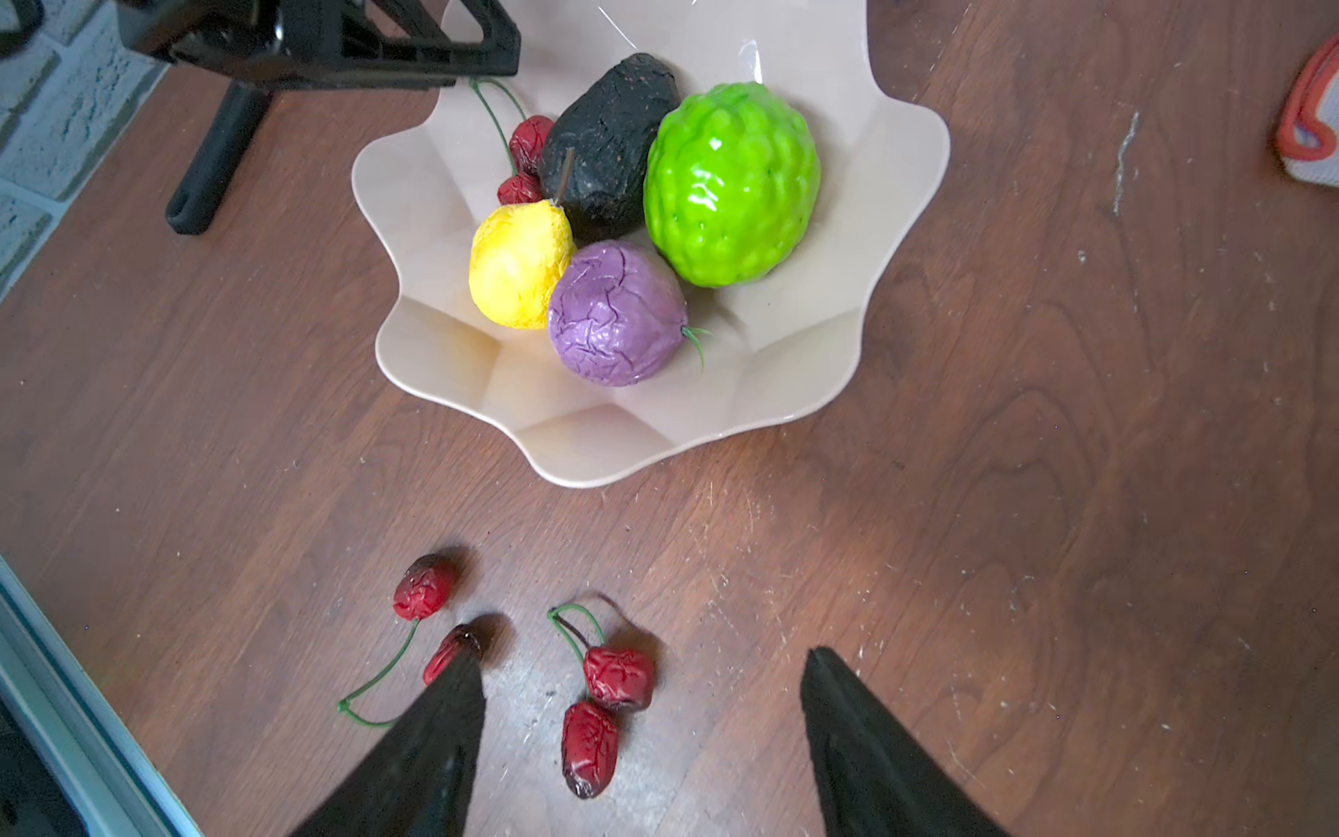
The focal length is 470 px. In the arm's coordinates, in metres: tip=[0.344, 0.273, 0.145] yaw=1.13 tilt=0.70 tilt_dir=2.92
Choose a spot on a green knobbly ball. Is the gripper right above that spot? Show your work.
Green knobbly ball: at (732, 178)
Going straight down, the gripper lands at: (692, 583)
Offset right in the picture ~ 0.025 m
Offset up in the picture ~ 0.143 m
Picture right, in the arm's axes = (cos(yaw), sin(yaw)) = (cos(1.13), sin(1.13)) = (0.427, 0.904)
Picture up, in the arm's axes = (-sin(yaw), cos(yaw)) = (-0.904, 0.427)
Move = offset right * picture right + offset up * picture up = 0.025 * (0.427, 0.904) + 0.143 * (-0.904, 0.427) = (-0.119, 0.084) m
New position = tip + move = (0.344, 0.273) + (-0.119, 0.084) = (0.225, 0.357) m
Length of the move = sqrt((-0.119)**2 + 0.084**2) = 0.146 m
Lined up (within 0.02 m)? 0.146 >= 0.02, so no
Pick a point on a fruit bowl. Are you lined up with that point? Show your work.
Fruit bowl: at (783, 323)
Going straight down, the gripper lands at: (692, 583)
Offset right in the picture ~ 0.046 m
Offset up in the picture ~ 0.107 m
Picture right, in the arm's axes = (cos(yaw), sin(yaw)) = (cos(1.13), sin(1.13)) = (0.427, 0.904)
Picture up, in the arm's axes = (-sin(yaw), cos(yaw)) = (-0.904, 0.427)
Move = offset right * picture right + offset up * picture up = 0.046 * (0.427, 0.904) + 0.107 * (-0.904, 0.427) = (-0.077, 0.087) m
New position = tip + move = (0.344, 0.273) + (-0.077, 0.087) = (0.267, 0.360) m
Length of the move = sqrt((-0.077)**2 + 0.087**2) = 0.116 m
Lined up (within 0.02 m)? 0.116 >= 0.02, so no
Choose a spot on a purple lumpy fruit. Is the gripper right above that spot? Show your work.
Purple lumpy fruit: at (616, 309)
Going straight down, the gripper lands at: (692, 583)
Offset right in the picture ~ -0.021 m
Offset up in the picture ~ 0.104 m
Picture right, in the arm's axes = (cos(yaw), sin(yaw)) = (cos(1.13), sin(1.13)) = (0.427, 0.904)
Picture up, in the arm's axes = (-sin(yaw), cos(yaw)) = (-0.904, 0.427)
Move = offset right * picture right + offset up * picture up = -0.021 * (0.427, 0.904) + 0.104 * (-0.904, 0.427) = (-0.103, 0.025) m
New position = tip + move = (0.344, 0.273) + (-0.103, 0.025) = (0.241, 0.298) m
Length of the move = sqrt((-0.103)**2 + 0.025**2) = 0.106 m
Lined up (within 0.02 m)? 0.106 >= 0.02, so no
